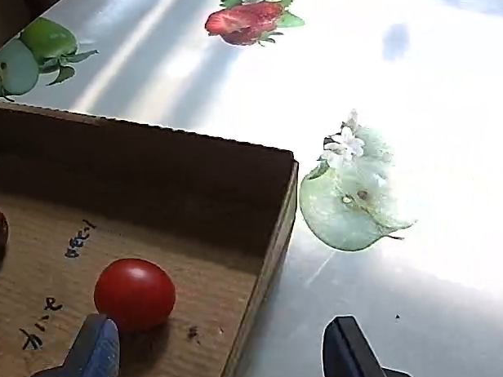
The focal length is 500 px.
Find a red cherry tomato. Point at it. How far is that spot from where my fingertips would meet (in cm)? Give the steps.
Where the fingertips would meet: pixel (221, 333), depth ≈ 12.9 cm
Red cherry tomato: pixel (136, 293), depth ≈ 19.1 cm
Ahead = object depth − fingertip depth = 19.1 − 12.9 = 6.2 cm
Right of the fingertips ≈ -3.3 cm
Down from the fingertips ≈ 0.2 cm
Total distance = √(ahead² + right² + down²) = √(6.2² + (-3.3)² + 0.2²) = 7.0 cm
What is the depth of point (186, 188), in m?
0.24
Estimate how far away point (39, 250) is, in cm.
24.0
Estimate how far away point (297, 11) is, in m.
0.35
